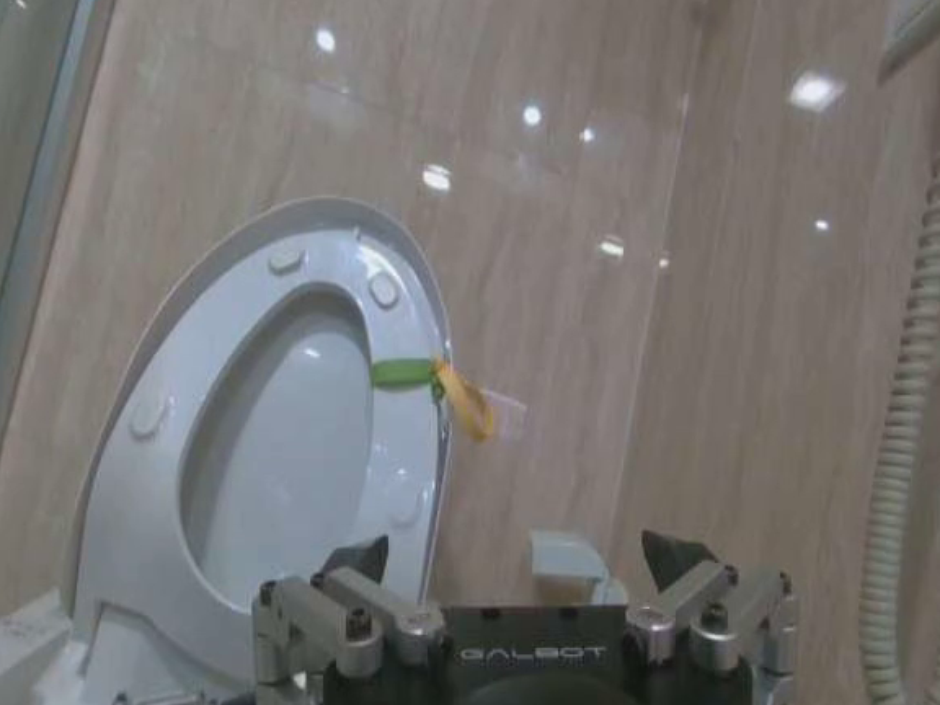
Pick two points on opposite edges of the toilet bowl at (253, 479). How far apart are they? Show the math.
Real size: about 36.6 cm
Edge pixels: (99, 448), (436, 517)
Size in the image = sqrt((436 - 99)^2 + (517 - 448)^2) = 344 px
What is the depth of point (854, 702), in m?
0.324
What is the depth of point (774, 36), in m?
0.673
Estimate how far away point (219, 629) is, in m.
0.518
